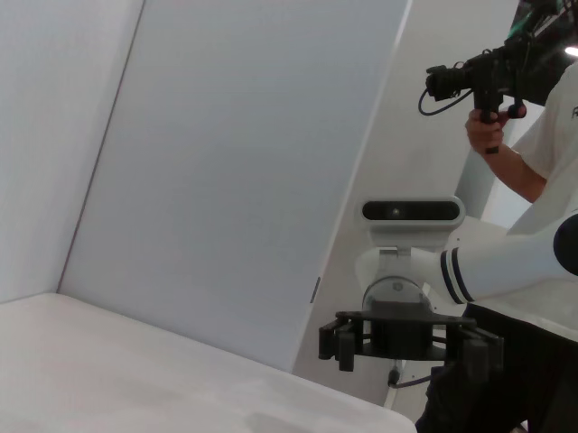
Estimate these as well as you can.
Depth to point (x=309, y=57), please.
=> 82.6 cm.
Tell me how far into the scene point (x=246, y=175) sits, measured from the camera.
=> 83.2 cm.
How far from the camera would you say point (x=51, y=300) is?
=> 81.1 cm.
